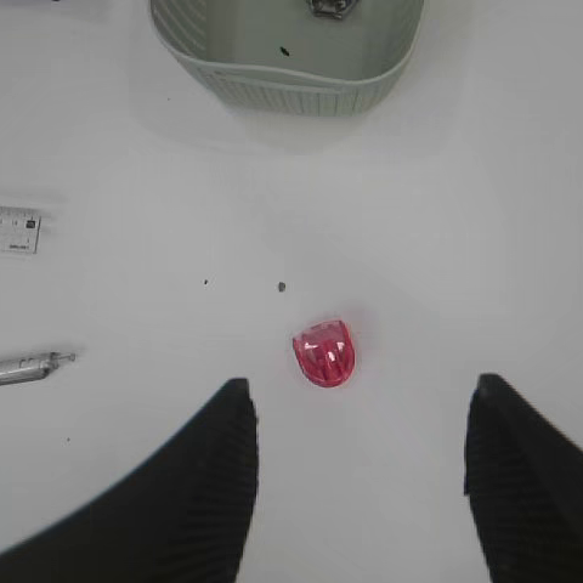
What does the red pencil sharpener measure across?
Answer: About 3.7 centimeters.
